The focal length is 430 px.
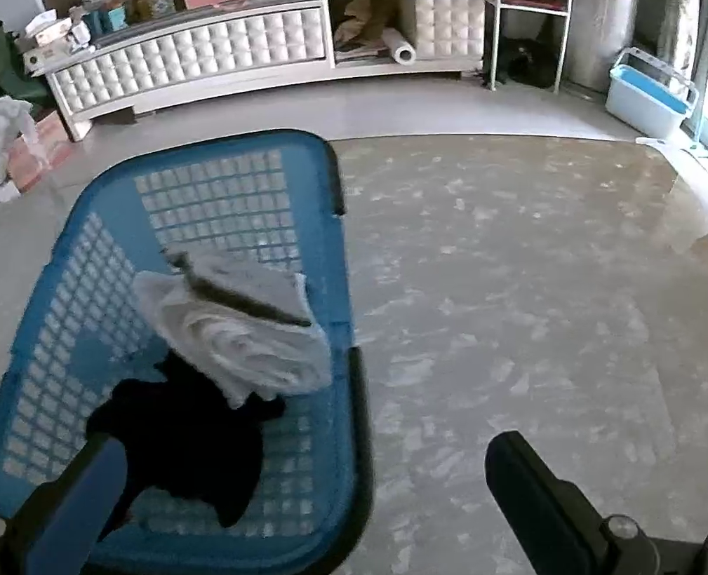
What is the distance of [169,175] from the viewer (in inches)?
10.66

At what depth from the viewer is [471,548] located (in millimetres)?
214

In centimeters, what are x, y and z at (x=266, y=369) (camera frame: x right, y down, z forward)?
(-4.2, 4.0, 20.1)

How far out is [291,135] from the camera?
264mm

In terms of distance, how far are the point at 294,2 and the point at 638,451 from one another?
4.854 feet

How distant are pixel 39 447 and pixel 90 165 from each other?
1.46m

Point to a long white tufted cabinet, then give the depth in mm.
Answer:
[235,45], 1279 mm

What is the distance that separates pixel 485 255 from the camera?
0.36m

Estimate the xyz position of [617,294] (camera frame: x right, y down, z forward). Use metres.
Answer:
(0.236, 0.002, 0.330)

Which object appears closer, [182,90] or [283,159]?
[283,159]

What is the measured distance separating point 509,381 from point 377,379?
95 mm

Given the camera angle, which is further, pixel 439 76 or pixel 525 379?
pixel 439 76

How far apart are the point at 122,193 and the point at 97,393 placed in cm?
13.9

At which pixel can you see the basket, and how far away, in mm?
(95, 283), 239 mm

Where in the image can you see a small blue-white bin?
[649, 90]

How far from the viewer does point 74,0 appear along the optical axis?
1218 millimetres

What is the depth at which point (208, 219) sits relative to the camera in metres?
0.30

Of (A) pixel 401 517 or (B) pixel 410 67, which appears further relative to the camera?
(B) pixel 410 67

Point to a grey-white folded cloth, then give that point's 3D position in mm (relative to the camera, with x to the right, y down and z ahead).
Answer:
[249, 332], at (-48, 21, 190)

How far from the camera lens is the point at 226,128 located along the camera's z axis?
1.32 meters

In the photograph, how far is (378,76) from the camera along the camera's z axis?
1500mm

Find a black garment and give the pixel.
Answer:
(186, 451)
